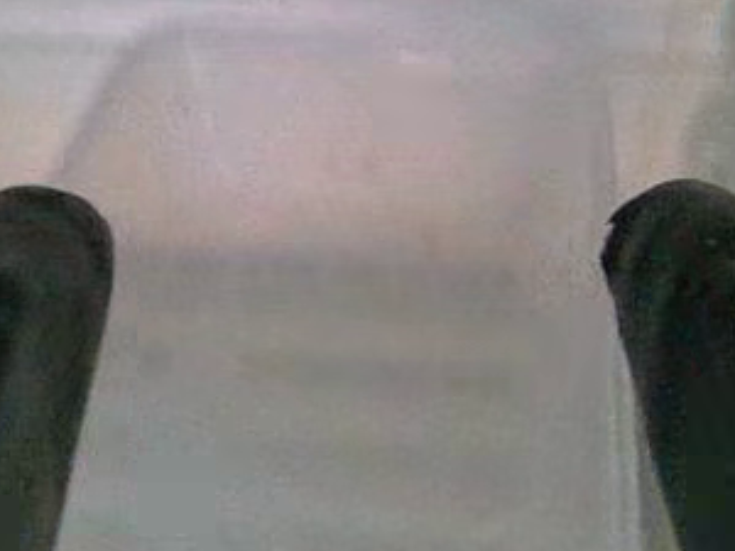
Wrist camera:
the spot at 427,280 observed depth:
39.4 centimeters
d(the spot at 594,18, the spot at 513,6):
2.4 centimeters
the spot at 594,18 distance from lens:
28.9 centimeters
